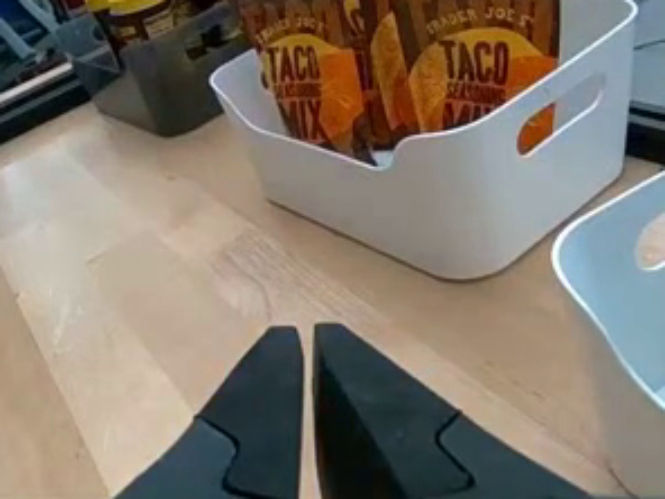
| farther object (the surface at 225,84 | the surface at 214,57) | The surface at 214,57. |
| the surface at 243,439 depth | 0.069 m. |
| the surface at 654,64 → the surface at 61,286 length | 2.232 m. |
